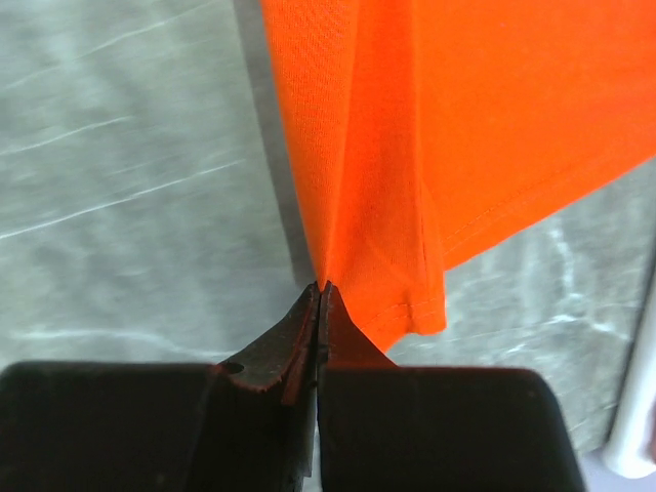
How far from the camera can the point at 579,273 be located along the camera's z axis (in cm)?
22.0

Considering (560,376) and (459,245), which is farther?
(560,376)

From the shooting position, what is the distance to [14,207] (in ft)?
0.38

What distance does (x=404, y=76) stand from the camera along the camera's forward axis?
0.441 feet

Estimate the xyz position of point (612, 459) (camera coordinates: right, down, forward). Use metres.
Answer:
(0.234, 0.183, 0.338)

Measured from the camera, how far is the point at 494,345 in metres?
0.23

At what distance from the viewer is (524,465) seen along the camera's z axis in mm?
29

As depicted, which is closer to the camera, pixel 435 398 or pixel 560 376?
pixel 435 398

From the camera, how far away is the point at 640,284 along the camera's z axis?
244mm

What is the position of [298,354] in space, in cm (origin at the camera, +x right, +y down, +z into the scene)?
(-0.8, 2.3, 8.5)

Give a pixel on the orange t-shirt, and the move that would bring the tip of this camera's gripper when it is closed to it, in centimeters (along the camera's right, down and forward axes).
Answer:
[461,123], offset (5.2, -6.4, 0.1)

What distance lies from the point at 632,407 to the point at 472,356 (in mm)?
173

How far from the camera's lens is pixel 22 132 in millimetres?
109

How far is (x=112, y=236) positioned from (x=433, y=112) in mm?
117

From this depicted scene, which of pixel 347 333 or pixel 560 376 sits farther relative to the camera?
pixel 560 376

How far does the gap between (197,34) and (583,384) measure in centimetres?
31.6

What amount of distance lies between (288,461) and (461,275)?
0.14 meters

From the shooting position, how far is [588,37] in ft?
0.49
